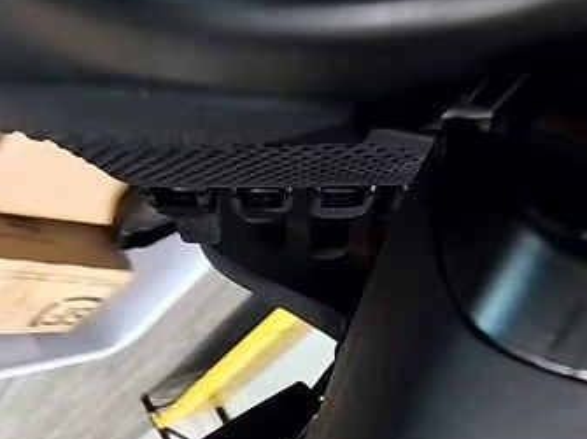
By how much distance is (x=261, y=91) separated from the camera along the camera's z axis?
55 mm

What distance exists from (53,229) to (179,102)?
57.1cm

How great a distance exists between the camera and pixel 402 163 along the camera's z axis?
0.249 ft

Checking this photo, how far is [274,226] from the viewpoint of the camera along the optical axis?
0.155 m

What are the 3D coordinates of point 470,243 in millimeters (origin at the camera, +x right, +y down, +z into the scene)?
(17, 2, 49)

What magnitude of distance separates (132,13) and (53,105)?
1.9 cm

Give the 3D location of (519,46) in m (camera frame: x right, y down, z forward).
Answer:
(0.020, -0.015, 0.049)

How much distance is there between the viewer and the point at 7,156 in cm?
47.1

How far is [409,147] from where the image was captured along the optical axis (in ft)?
0.233

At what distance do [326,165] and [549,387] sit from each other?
44 mm

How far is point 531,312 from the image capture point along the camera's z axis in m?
0.046

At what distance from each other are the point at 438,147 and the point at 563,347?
24 mm

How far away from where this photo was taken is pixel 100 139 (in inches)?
2.72

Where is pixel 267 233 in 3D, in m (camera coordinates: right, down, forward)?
(-0.008, 0.004, 0.155)

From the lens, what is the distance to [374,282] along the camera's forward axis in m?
0.061

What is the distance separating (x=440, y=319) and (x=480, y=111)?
0.022 meters

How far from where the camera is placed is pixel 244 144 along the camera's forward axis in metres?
0.069
